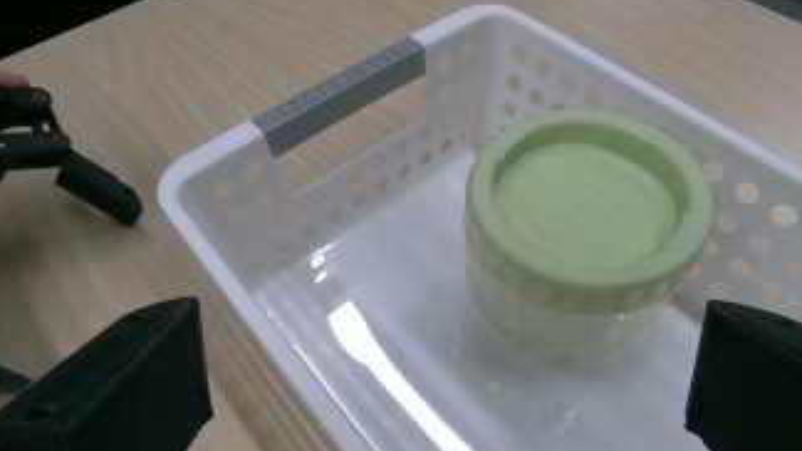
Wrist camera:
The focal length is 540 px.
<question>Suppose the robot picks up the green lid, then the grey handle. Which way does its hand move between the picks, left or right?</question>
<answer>left</answer>
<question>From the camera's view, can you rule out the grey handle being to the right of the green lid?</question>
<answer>yes</answer>
